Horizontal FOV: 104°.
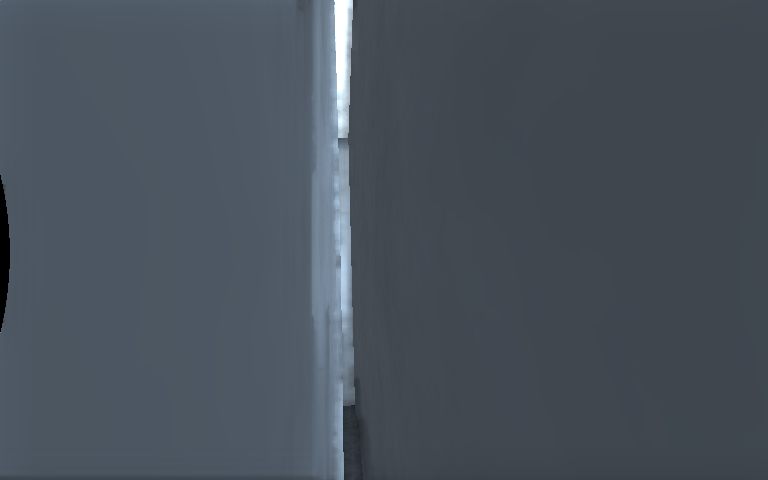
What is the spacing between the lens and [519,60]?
0.477 ft

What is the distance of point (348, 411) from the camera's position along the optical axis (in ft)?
8.135

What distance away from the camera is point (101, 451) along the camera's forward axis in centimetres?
1.7

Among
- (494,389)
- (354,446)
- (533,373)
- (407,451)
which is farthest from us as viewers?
(354,446)

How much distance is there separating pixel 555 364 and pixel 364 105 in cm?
105.5

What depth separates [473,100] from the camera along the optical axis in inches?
7.72

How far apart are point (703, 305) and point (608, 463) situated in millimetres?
65

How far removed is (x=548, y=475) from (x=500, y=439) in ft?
0.136

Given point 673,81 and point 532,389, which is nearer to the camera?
point 673,81

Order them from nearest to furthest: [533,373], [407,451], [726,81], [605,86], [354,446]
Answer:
[726,81] < [605,86] < [533,373] < [407,451] < [354,446]

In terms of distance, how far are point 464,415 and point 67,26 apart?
0.259 meters

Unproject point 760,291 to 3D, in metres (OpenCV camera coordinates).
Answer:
(0.079, 0.011, 0.063)

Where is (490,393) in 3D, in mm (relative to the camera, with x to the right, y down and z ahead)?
(64, 92, 181)

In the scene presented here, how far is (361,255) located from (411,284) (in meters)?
0.977

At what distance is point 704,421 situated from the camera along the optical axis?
7.3 centimetres

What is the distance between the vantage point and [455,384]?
237 millimetres

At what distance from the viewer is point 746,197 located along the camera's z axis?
0.065m

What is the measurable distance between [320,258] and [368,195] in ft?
2.537

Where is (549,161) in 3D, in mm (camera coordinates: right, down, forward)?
(69, -33, 126)

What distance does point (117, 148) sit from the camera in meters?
0.019

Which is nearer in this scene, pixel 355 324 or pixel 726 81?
pixel 726 81

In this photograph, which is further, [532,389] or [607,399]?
[532,389]

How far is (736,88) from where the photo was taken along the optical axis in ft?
0.217
